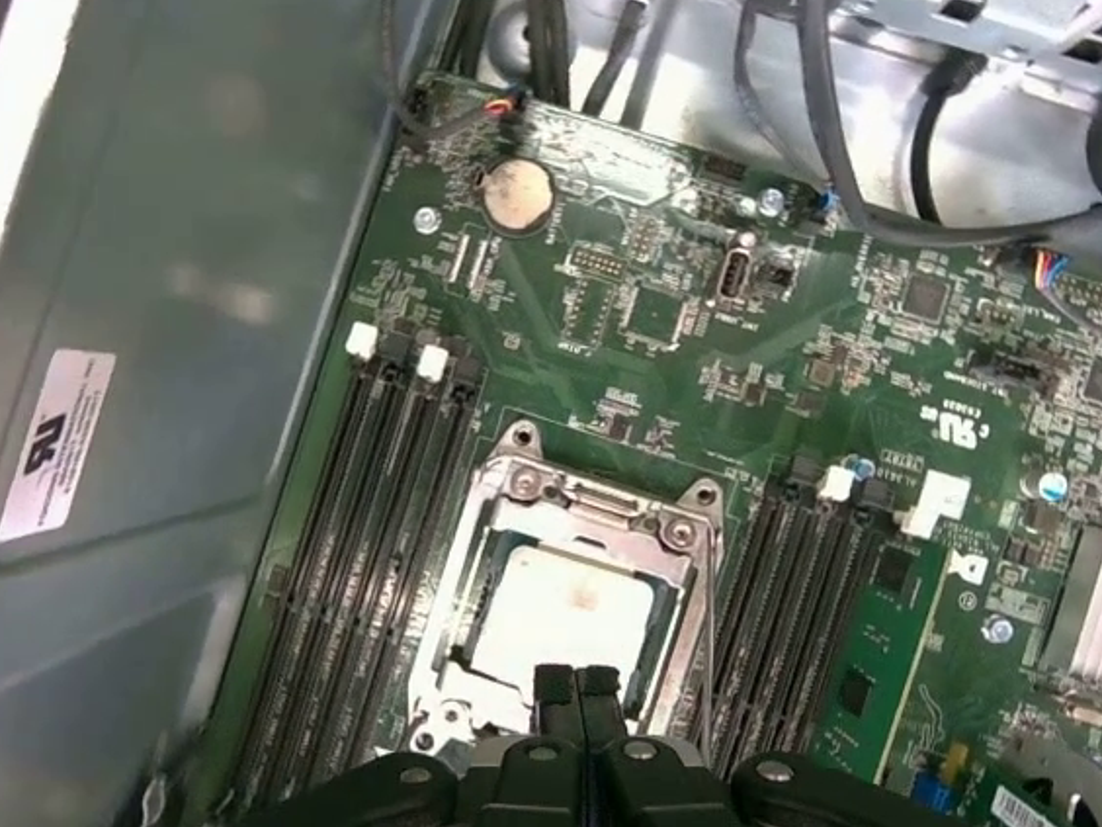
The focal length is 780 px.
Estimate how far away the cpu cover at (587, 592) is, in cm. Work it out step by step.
Real size ≈ 7.9 cm
Endpoints: (438, 583), (713, 601)
Apparent size = √((713 − 438)² + (601 − 583)²) = 276 px
Depth = focal length × real size / apparent size = 780 × 7.9 / 276 = 22.3 cm
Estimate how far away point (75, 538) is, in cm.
13.2
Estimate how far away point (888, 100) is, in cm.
23.9
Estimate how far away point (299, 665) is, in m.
0.22
